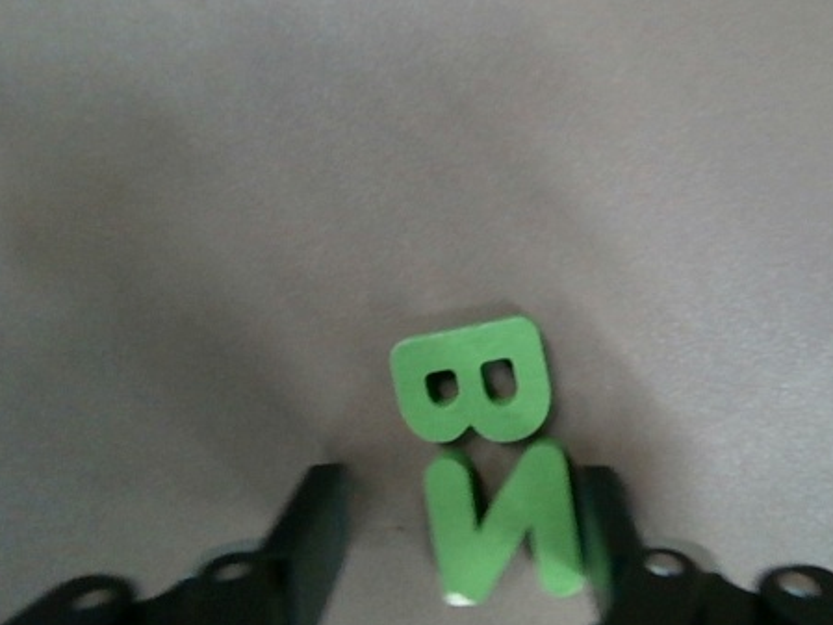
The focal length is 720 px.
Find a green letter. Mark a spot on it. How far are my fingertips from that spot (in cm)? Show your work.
Where the fingertips would meet: pixel (460, 498), depth ≈ 16.4 cm
Green letter: pixel (533, 503), depth ≈ 14.5 cm
Forward = object depth − fingertip depth = 14.5 − 16.4 = -1.9 cm
Right of the fingertips ≈ 1.6 cm
Down from the fingertips ≈ -0.6 cm
Total distance = √(forward² + right² + down²) = √((-1.9)² + 1.6² + (-0.6)²) = 2.6 cm
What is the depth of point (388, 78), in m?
0.154
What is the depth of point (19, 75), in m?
0.157
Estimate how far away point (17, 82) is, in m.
0.157
